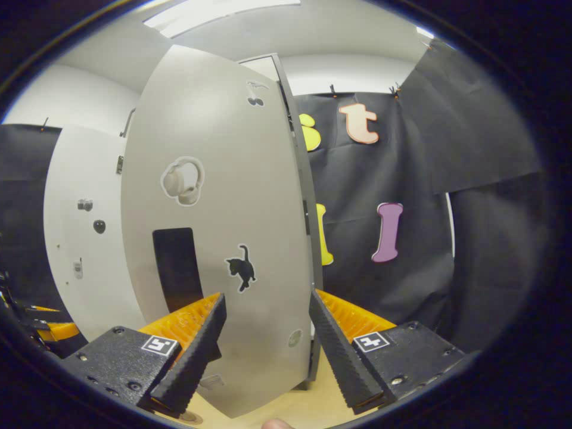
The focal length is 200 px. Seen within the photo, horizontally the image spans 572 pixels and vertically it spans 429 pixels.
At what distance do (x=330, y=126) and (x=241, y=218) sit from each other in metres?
0.850

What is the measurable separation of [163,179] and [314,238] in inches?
9.36

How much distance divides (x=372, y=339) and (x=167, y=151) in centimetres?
22.6

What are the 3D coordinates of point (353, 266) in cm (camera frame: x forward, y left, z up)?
(78.9, -30.5, -25.9)

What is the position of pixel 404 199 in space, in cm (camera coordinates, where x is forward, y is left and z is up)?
(73.5, -53.3, 7.5)

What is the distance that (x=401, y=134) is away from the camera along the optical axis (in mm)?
736

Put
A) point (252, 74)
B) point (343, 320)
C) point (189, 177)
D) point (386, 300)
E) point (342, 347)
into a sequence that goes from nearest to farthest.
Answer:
1. point (342, 347)
2. point (343, 320)
3. point (189, 177)
4. point (252, 74)
5. point (386, 300)

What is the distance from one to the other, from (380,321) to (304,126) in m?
0.945

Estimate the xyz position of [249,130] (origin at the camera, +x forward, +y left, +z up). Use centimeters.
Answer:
(23.8, 4.7, 13.3)

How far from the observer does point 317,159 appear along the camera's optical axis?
2.765 feet

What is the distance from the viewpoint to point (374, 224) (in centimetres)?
77.0

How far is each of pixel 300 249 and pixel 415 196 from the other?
72.9 cm

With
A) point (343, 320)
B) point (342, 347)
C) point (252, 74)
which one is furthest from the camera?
point (252, 74)

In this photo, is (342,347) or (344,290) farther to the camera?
(344,290)

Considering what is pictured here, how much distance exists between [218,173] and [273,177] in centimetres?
8.5

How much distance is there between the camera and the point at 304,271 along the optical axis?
290 mm

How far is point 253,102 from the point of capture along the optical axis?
0.823 ft

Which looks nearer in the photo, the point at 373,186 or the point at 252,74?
the point at 252,74

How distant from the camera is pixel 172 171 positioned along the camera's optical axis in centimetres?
15.4

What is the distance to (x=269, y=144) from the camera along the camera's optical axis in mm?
263

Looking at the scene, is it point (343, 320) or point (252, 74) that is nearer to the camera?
point (343, 320)

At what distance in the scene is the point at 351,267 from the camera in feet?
2.593

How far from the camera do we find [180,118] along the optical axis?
0.160 metres
